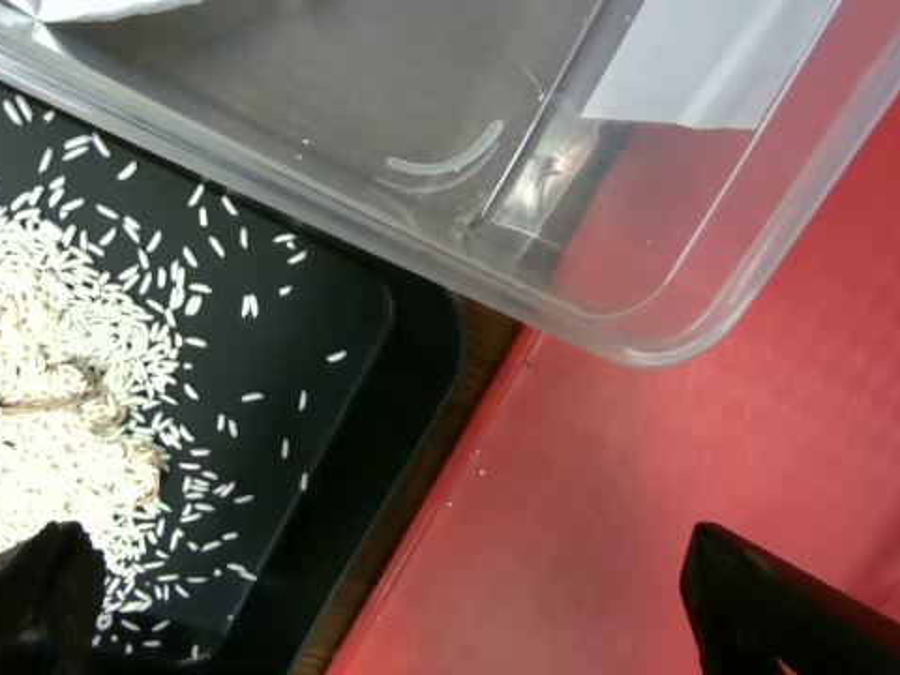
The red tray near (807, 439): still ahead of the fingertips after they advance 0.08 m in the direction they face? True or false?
True.
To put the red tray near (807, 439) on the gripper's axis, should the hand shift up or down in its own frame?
Down.
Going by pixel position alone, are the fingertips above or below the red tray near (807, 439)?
Below.
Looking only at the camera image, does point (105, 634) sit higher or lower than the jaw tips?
Lower.
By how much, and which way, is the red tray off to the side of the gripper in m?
Right 0.185 m.
